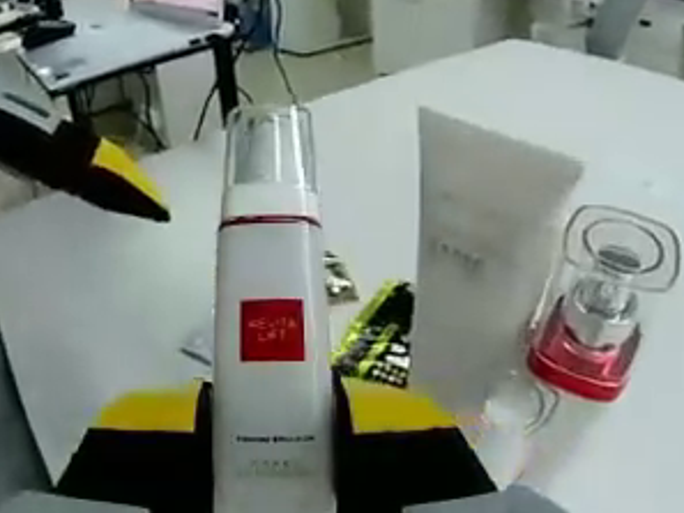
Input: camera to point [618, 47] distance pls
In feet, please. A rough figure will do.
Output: 5
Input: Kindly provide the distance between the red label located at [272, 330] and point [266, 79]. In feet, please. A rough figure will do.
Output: 11
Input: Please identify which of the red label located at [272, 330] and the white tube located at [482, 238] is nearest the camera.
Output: red label
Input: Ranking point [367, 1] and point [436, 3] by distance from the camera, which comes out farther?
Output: point [367, 1]
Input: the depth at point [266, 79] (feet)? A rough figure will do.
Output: 10
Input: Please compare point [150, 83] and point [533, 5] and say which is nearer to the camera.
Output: point [150, 83]
